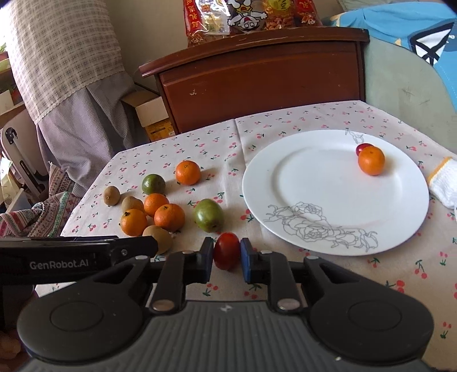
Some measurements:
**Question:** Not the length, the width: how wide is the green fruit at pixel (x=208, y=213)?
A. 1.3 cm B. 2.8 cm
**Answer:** B.

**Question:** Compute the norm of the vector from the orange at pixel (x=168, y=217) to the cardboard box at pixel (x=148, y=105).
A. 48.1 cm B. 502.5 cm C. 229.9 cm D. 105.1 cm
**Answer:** A.

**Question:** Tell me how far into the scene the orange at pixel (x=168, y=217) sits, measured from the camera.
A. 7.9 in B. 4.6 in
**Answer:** A.

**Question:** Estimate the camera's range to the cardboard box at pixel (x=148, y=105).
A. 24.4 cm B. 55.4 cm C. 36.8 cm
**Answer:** B.

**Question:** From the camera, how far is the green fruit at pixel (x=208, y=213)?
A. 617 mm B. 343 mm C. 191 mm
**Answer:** C.

